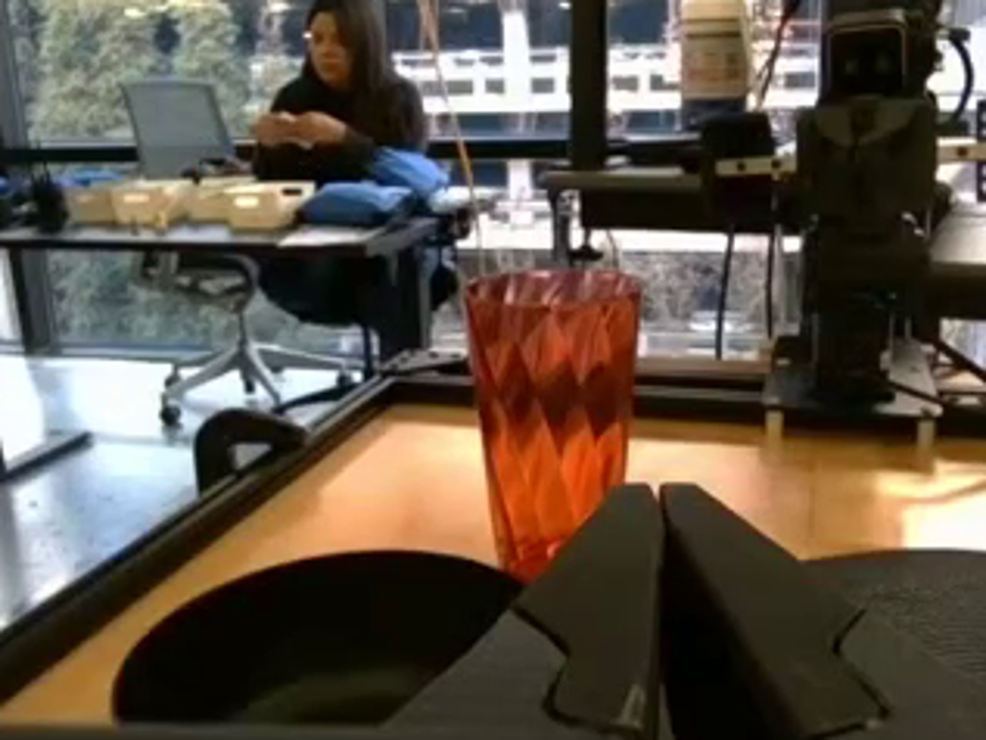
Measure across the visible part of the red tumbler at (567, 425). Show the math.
Real size ≈ 7.5 cm
Edge pixels: (480, 425), (629, 425)
Apparent size = 629 - 480 = 149 px
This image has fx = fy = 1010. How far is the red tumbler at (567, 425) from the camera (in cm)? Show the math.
Depth = focal length * real size / apparent size = 1010 * 7.5 / 149 = 50.8 cm
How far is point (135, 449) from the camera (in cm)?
317.6
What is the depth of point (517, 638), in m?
0.070
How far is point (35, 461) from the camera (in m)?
3.054
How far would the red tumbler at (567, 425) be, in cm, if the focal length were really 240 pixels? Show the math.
Depth = focal length * real size / apparent size = 240 * 7.5 / 149 = 12.1 cm
